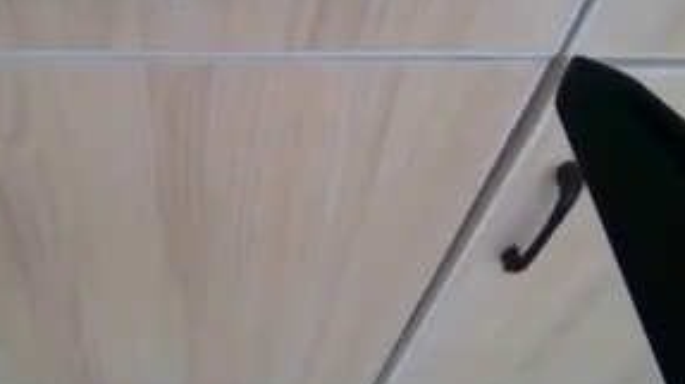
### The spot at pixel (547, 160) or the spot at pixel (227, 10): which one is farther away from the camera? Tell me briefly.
My answer is the spot at pixel (547, 160).

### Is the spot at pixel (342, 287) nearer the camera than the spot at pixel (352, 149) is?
no

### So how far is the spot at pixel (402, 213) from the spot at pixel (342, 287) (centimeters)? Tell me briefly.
11.9cm

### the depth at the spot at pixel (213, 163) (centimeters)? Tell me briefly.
Estimated at 47.6cm.

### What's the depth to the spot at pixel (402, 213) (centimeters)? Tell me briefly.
It's about 55.7cm away.

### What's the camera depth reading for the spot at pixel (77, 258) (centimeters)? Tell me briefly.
Approximately 56.5cm.

